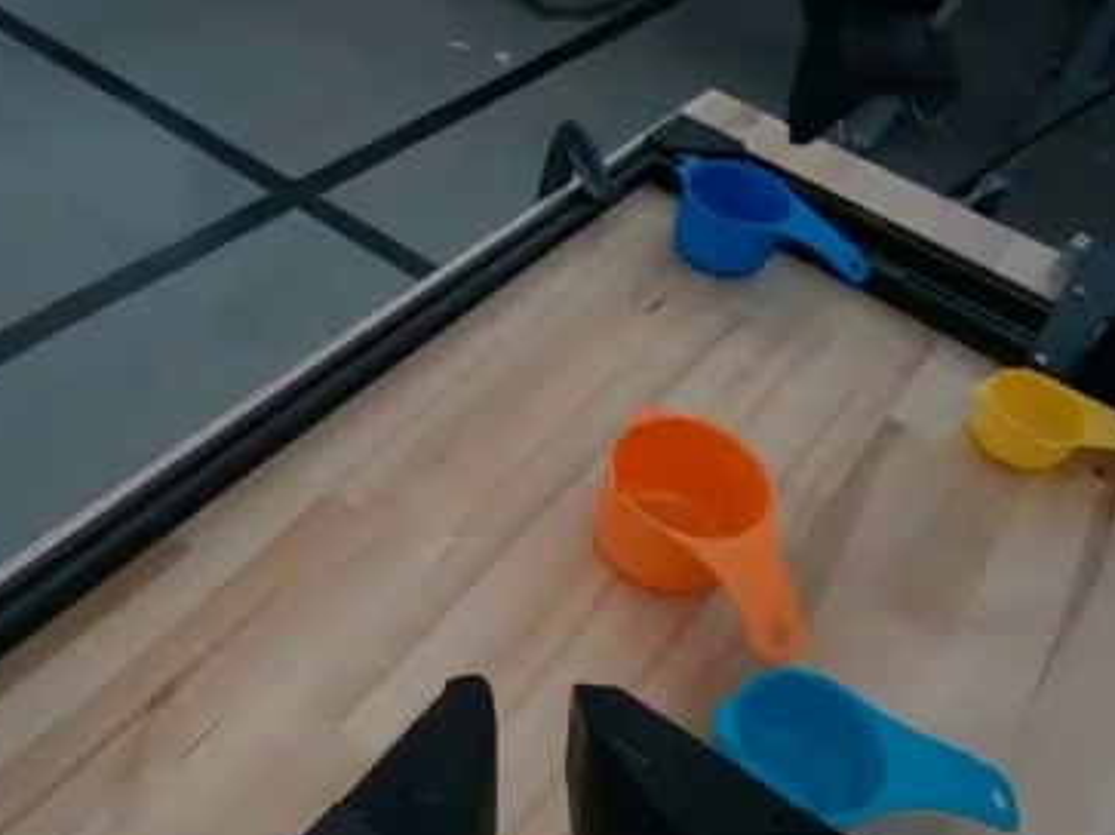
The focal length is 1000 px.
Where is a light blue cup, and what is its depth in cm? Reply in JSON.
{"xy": [852, 765], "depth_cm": 43.1}
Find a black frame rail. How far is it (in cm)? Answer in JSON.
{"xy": [981, 308], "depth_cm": 70.4}
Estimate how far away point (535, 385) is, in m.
0.603
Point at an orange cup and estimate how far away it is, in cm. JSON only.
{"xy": [714, 547], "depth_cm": 46.6}
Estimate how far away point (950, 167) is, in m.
2.694
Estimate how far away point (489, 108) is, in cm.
255.1
